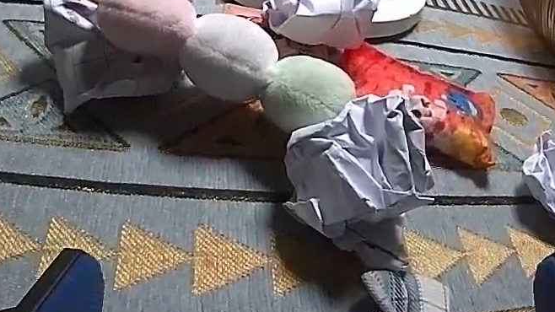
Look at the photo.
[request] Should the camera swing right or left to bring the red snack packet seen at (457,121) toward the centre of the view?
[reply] right
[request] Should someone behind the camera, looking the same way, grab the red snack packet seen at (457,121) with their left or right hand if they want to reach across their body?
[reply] left
